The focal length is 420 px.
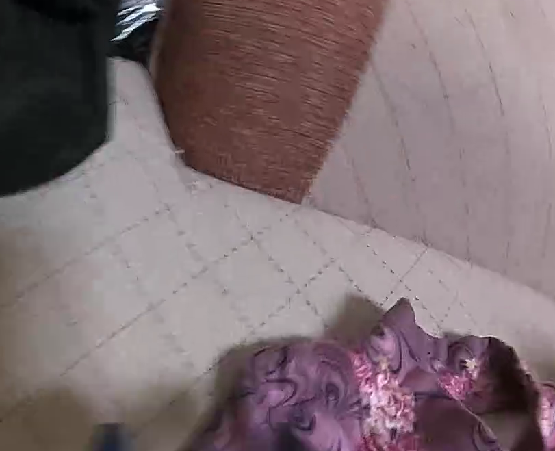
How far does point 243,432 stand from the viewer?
0.13m

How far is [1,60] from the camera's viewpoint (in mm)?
135

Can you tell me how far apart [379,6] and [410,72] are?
0.114 ft

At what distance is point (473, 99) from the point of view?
0.649 feet

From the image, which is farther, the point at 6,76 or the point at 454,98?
the point at 454,98

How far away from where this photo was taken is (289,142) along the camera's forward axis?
0.717ft

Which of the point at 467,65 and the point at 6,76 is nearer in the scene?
the point at 6,76

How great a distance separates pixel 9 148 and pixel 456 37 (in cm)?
20.8

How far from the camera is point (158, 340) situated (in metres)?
0.16

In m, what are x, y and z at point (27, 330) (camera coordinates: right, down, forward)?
(-0.099, 0.038, 0.144)

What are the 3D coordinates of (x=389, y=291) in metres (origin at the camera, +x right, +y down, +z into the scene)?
(0.062, 0.033, 0.225)

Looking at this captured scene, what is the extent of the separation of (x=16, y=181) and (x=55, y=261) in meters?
0.04

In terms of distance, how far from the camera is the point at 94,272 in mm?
167

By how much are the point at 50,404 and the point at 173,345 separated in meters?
0.06

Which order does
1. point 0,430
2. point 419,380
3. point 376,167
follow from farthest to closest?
point 376,167 → point 419,380 → point 0,430

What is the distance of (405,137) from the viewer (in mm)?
211

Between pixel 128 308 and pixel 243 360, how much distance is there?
2.11 inches

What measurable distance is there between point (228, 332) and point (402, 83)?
0.473ft

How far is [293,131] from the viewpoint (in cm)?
21.6

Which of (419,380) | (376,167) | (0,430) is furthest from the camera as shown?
(376,167)

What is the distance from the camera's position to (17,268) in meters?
0.15

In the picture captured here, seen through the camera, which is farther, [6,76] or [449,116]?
[449,116]

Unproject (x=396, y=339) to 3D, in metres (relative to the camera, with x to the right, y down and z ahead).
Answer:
(0.055, 0.048, 0.180)
